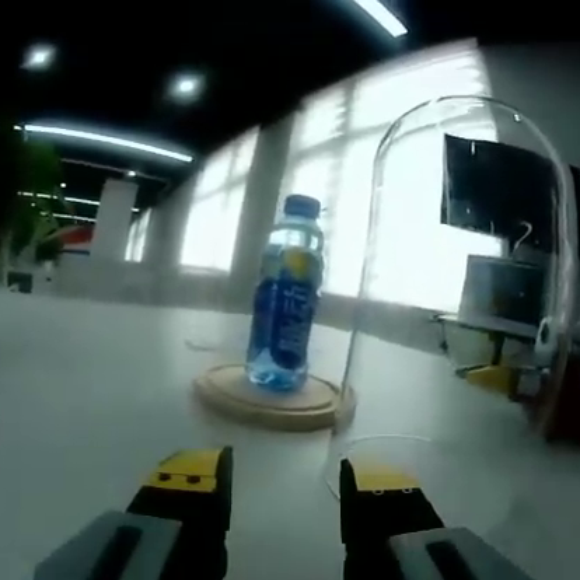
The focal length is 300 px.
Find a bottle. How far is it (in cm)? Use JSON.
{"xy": [287, 290], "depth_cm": 29.5}
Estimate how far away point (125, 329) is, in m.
0.556
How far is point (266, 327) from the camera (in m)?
0.306
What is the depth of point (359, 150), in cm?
179.3
